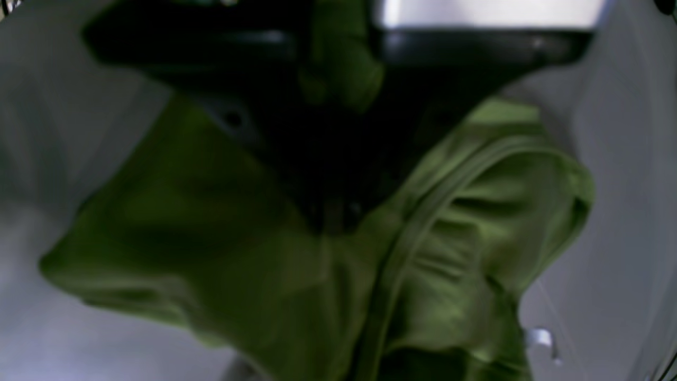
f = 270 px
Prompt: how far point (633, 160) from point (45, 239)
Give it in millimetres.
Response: 435 millimeters

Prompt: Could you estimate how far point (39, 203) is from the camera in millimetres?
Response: 91 millimeters

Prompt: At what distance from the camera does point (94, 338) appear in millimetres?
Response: 97 millimeters

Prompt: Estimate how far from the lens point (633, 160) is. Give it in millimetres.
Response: 277 millimeters

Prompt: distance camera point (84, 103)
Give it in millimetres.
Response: 96 millimeters

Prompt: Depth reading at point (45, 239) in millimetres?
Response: 91 millimeters

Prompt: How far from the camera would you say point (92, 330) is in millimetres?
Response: 97 millimeters

